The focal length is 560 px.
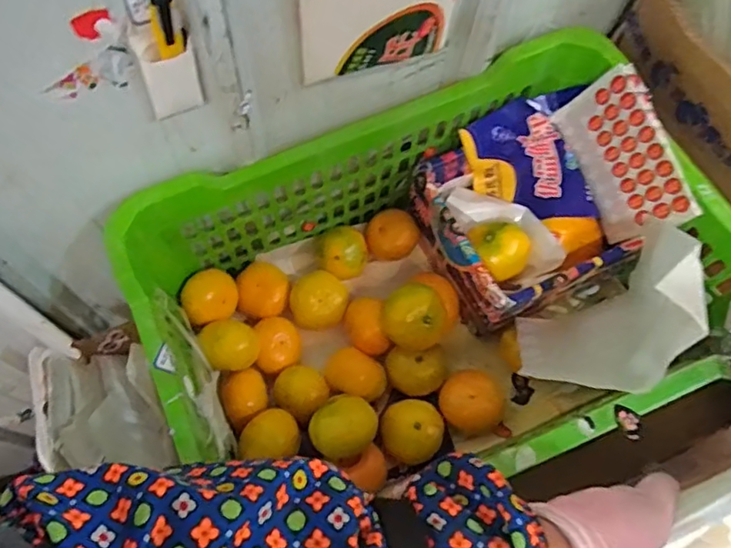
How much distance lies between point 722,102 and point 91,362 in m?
0.61

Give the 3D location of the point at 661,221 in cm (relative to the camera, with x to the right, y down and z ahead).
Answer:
(25.4, -4.6, 50.5)

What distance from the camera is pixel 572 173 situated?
569 mm

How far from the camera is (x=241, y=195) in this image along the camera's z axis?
1.609 ft

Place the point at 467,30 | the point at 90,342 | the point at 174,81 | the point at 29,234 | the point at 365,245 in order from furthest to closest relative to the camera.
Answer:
the point at 365,245
the point at 90,342
the point at 467,30
the point at 29,234
the point at 174,81

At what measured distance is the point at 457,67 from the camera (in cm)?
51.1

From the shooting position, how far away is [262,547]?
0.830 feet

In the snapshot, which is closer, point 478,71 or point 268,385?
point 478,71

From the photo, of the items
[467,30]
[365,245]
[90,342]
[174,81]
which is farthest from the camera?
[365,245]

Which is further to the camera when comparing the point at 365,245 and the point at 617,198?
the point at 365,245

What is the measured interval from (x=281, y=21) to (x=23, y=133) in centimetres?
18.6

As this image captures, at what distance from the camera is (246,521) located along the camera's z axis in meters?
0.25

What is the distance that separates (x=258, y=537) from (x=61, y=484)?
94mm

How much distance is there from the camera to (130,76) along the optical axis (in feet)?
1.15

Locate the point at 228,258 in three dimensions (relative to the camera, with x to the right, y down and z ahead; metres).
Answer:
(-0.153, -0.017, 0.607)

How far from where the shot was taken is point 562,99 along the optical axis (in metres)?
0.56

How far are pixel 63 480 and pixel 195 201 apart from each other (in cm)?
26.8

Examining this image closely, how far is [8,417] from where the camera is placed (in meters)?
0.72

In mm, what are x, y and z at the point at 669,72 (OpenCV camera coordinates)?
(268, -178, 515)

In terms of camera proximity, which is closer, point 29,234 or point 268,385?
point 29,234

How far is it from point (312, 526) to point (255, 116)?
0.31 meters

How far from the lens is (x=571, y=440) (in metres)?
0.40

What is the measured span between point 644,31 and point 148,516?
22.07 inches
